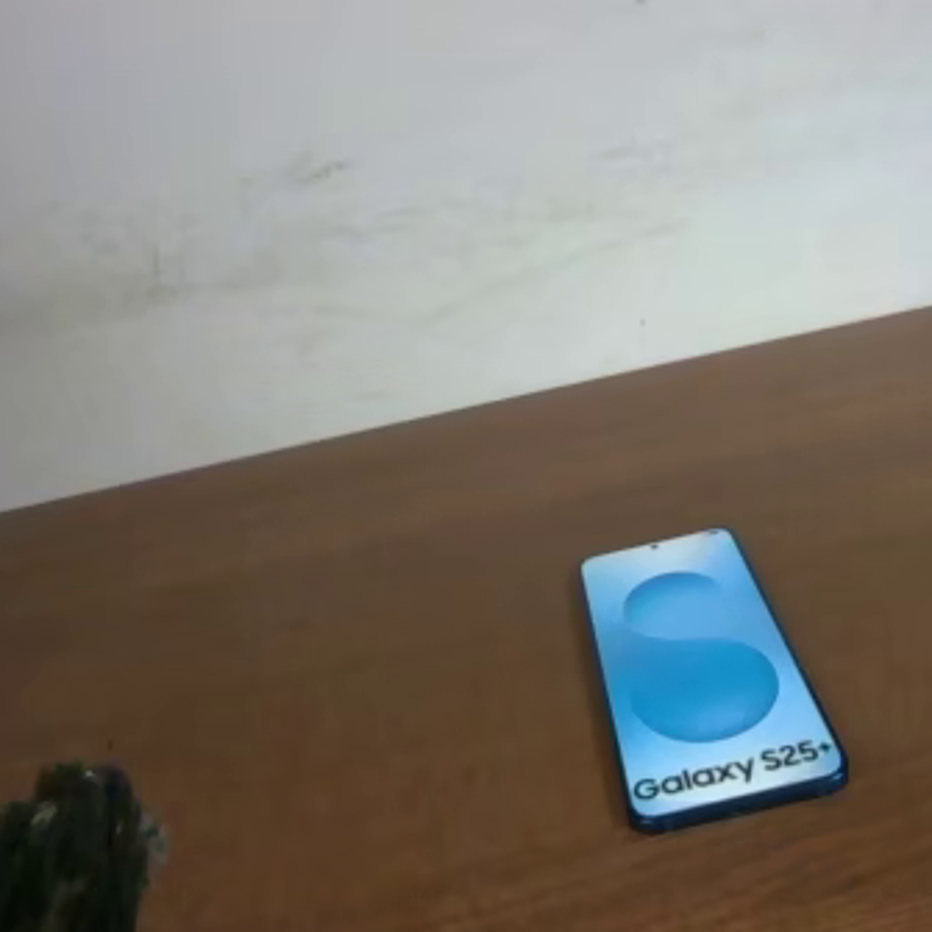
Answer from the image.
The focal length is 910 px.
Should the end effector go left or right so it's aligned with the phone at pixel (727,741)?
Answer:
Right
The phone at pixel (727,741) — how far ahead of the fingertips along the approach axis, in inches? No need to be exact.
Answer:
7 in
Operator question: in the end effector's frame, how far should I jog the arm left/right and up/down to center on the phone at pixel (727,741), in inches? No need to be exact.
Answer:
2 in right / 6 in down
